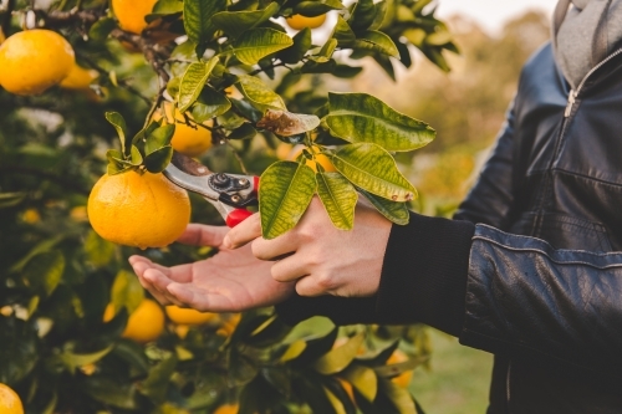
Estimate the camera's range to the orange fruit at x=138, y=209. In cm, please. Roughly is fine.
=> That's 95 cm.
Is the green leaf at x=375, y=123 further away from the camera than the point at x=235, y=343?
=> no
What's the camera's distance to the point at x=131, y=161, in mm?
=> About 925 mm.
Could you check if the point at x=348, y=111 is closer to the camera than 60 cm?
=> no
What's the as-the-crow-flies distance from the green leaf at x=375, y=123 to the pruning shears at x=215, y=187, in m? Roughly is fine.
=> roughly 0.16 m
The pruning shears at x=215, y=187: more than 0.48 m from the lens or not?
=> yes
